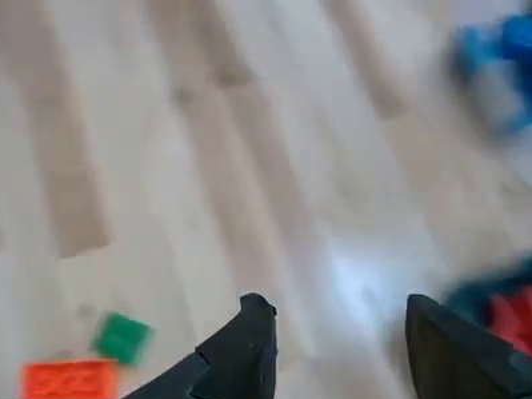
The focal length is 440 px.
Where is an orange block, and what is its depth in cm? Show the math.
Location: (78, 380)
Opposite edges: (23, 380), (118, 380)
Size in pixels = 118 − 23 = 95 px
Physical size ≈ 6.6 cm
Distance = focal length × physical size / size in pixels = 440 × 6.6 / 95 = 30.6 cm
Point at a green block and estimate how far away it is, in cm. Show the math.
Location: (124, 335)
Opposite edges: (101, 328), (140, 348)
Size in pixels = √((140 − 101)² + (348 − 328)²) = 44 px
Physical size ≈ 3.3 cm
Distance = focal length × physical size / size in pixels = 440 × 3.3 / 44 = 33.0 cm
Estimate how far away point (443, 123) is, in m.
0.409
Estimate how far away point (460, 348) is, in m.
0.077
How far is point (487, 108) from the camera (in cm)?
40.0
